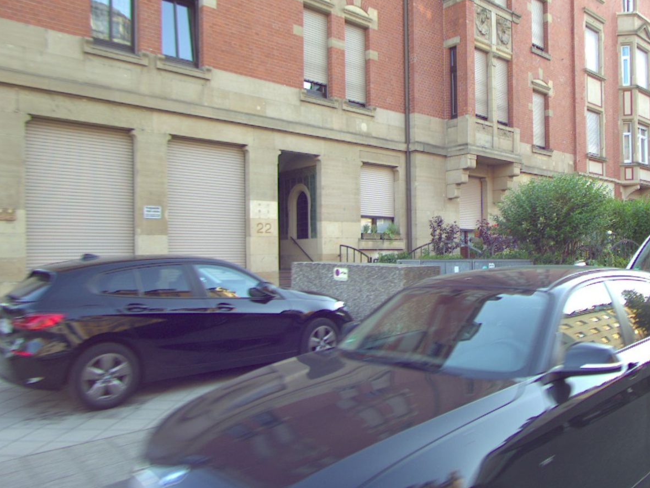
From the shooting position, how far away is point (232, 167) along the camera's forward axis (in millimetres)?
12541

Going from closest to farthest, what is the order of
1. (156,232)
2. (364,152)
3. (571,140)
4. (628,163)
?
(156,232) → (364,152) → (571,140) → (628,163)

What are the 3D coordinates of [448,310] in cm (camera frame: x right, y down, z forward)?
(93, 48, 405)

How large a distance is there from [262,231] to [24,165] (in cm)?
483

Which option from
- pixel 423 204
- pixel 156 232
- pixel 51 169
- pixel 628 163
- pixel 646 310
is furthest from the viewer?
pixel 628 163

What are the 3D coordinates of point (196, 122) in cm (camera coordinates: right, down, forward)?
(-268, -246, 1180)

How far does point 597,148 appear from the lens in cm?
2333

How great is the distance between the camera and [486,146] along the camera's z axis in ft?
53.3

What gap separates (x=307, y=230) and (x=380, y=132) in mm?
3298

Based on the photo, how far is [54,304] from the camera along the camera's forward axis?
5.36 metres

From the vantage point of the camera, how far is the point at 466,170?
631 inches

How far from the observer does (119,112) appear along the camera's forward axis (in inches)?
427

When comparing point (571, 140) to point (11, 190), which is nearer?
point (11, 190)

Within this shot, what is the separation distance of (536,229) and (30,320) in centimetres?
757

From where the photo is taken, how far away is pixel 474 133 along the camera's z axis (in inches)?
625

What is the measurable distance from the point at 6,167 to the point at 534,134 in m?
17.0

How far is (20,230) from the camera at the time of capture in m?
9.80

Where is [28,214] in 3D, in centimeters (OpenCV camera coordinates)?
(-520, -49, 1006)

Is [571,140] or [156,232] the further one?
[571,140]

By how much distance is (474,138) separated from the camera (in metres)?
15.9

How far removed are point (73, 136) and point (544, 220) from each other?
8.65m

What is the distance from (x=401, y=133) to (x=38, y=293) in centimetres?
1195

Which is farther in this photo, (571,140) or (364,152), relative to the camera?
(571,140)
